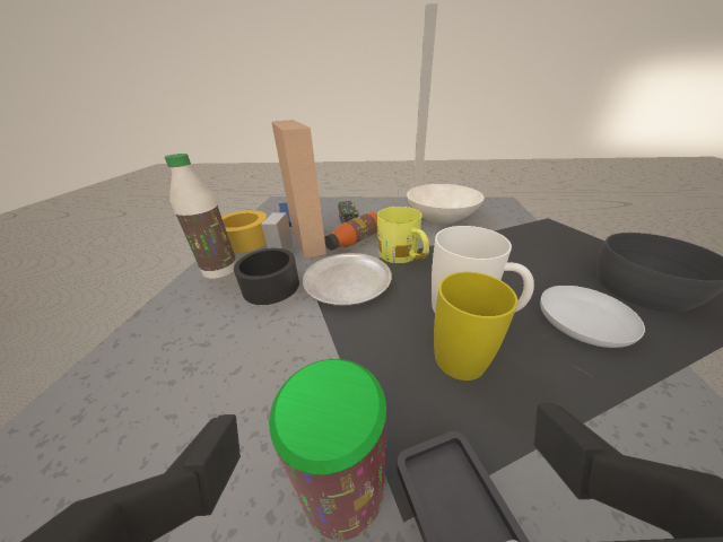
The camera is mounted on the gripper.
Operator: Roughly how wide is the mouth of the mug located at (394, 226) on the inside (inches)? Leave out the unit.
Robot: 3
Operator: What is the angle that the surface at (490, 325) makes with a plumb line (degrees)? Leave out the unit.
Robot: 0
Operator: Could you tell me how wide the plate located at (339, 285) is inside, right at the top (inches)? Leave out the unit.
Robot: 5
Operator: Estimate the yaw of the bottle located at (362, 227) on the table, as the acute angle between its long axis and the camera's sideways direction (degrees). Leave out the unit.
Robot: 46
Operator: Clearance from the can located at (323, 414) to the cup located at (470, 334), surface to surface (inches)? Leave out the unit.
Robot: 4
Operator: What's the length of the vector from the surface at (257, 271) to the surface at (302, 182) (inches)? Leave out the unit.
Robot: 7
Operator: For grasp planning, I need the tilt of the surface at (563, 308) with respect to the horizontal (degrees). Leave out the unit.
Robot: 0
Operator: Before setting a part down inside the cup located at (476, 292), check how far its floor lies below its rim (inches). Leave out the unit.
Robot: 4
